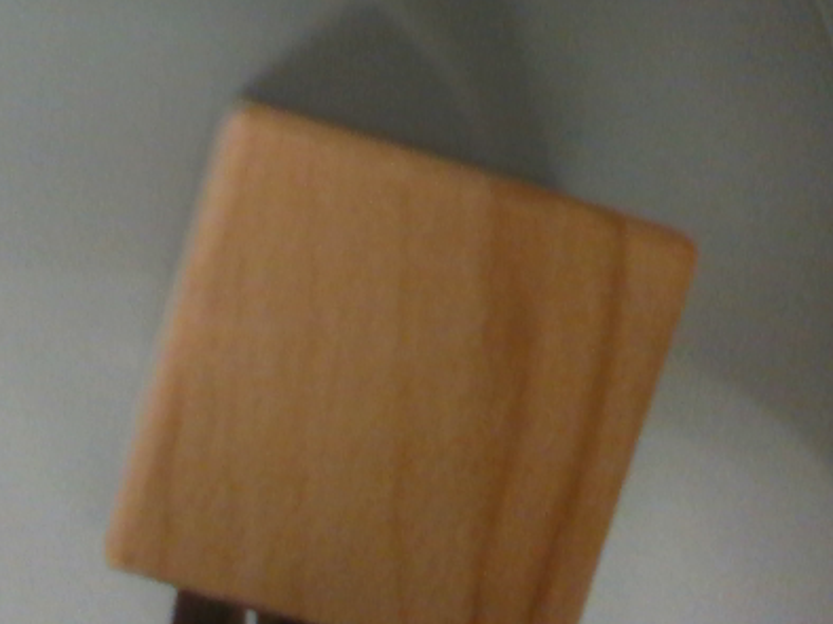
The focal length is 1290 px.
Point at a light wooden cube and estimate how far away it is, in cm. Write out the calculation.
Position in the image: (417, 343)
Endpoints: (164, 330), (627, 467)
Span in pixels = √((627 − 164)² + (467 − 330)²) = 483 px
Real span ≈ 4.6 cm
Distance from the camera = focal length × real span ÷ span in pixels = 1290 × 4.6 ÷ 483 = 12.3 cm
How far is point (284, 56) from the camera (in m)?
0.15
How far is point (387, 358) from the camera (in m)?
0.12
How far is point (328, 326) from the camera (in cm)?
12.2
